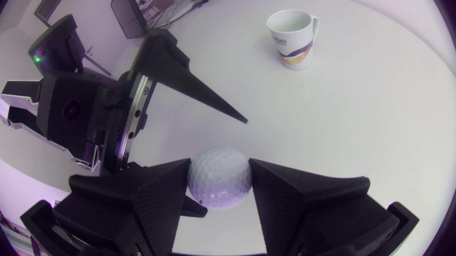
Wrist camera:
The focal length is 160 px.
<question>How far into the scene is the ball seen at (x=219, y=176), counting from the camera? Reply in plain English.</question>
<answer>That's 10.3 cm.</answer>
<question>How wide should I open the fingers to get around the ball seen at (x=219, y=176)? Reply in plain English.</question>
<answer>4.8 cm</answer>
<question>What's the 3D distance the cup seen at (x=294, y=39) to the ball seen at (x=219, y=176)? Reply in plain English.</question>
<answer>I'd say 23.1 cm.</answer>
